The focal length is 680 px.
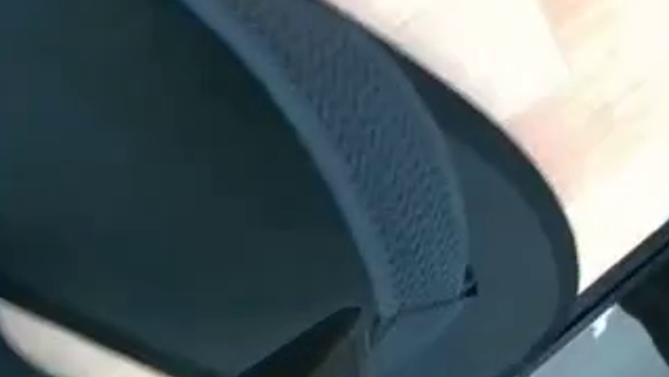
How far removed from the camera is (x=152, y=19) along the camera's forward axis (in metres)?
0.155

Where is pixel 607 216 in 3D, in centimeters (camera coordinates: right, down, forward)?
(10.7, 1.1, 25.3)

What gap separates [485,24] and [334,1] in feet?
0.155

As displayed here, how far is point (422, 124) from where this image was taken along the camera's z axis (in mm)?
138

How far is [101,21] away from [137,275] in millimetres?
67

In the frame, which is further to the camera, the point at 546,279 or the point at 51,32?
the point at 546,279

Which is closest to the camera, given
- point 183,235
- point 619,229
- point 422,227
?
point 422,227

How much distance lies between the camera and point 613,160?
0.796 feet

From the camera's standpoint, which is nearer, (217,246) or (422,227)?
(422,227)

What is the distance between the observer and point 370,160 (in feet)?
0.438

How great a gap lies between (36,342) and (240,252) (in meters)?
0.056

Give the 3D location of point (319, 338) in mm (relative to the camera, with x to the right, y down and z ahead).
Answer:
(-2, 20, 93)

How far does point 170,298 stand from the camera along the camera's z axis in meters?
0.195

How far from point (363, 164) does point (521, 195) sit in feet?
0.284

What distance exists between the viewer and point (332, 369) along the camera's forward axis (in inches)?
3.30

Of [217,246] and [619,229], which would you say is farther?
[619,229]

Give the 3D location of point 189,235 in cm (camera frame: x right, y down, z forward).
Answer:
(-3.6, 1.2, 18.6)

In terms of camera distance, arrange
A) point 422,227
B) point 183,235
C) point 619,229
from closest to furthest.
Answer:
point 422,227, point 183,235, point 619,229

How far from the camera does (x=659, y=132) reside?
24.3 centimetres

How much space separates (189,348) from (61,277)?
0.135 feet

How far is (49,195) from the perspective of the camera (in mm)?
172

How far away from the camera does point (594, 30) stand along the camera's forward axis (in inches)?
8.44

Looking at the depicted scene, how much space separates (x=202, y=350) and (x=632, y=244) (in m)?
0.169
